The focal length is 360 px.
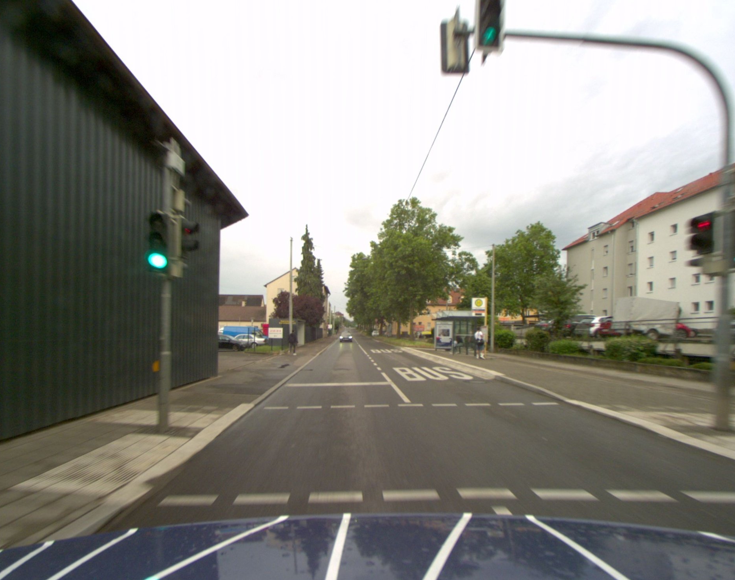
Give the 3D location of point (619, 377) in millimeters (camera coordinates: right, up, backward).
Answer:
(9488, -3372, -13718)

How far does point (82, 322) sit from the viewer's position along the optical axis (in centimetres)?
545

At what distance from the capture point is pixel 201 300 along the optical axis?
10153 mm

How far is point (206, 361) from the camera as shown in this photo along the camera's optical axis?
1040 cm

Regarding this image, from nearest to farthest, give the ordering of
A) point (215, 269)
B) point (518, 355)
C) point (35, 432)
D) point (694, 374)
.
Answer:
1. point (35, 432)
2. point (215, 269)
3. point (694, 374)
4. point (518, 355)

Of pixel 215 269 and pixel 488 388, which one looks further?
pixel 215 269

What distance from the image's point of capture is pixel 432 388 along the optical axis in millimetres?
10163

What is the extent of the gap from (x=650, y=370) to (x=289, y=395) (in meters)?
13.6

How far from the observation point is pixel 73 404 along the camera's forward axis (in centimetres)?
513

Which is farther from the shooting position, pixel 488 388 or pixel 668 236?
pixel 668 236

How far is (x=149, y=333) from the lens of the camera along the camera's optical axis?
7.33 meters

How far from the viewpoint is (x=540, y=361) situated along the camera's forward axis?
20.6 m

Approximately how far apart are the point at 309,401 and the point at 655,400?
8106 mm

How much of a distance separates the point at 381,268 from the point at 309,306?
9693 millimetres

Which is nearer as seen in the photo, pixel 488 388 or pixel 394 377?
pixel 488 388

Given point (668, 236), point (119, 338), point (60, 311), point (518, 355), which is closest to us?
point (60, 311)

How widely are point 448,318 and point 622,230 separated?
34213 mm

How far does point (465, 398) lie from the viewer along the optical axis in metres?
8.52

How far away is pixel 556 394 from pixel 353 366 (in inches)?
385

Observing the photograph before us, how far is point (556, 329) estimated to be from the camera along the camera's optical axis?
22.2 meters

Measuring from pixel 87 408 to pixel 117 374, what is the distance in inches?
34.1

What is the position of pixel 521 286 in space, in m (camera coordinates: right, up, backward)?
(22.49, 0.20, -54.26)

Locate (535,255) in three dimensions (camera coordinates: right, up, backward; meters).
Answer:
(24.94, 4.82, -56.02)
